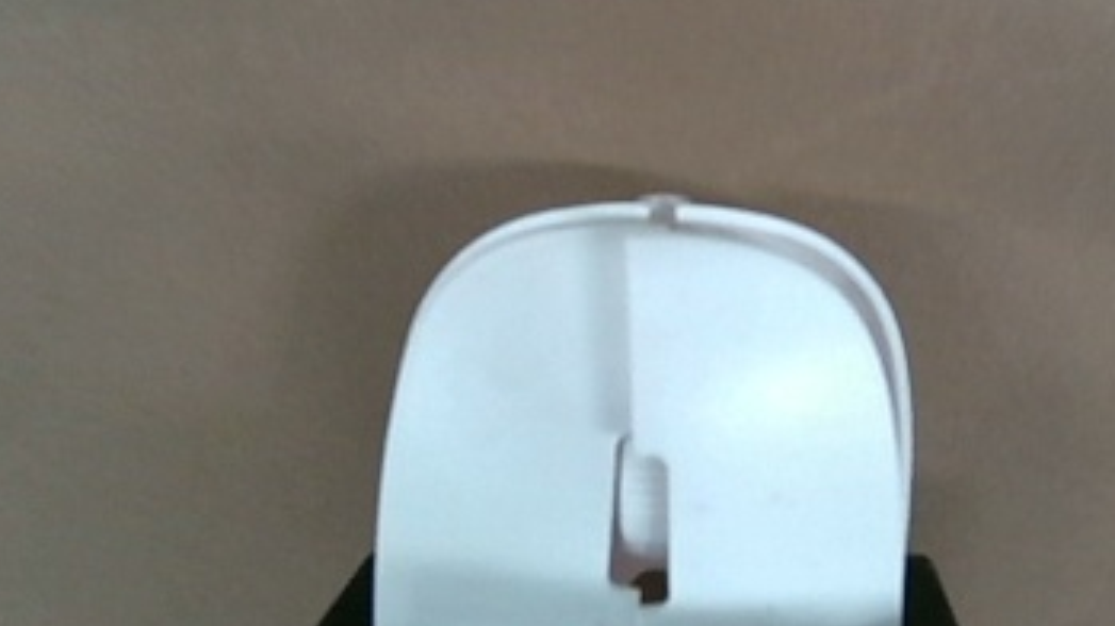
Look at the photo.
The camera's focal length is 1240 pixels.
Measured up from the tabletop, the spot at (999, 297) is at 0.0 cm.
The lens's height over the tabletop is 14.7 cm.
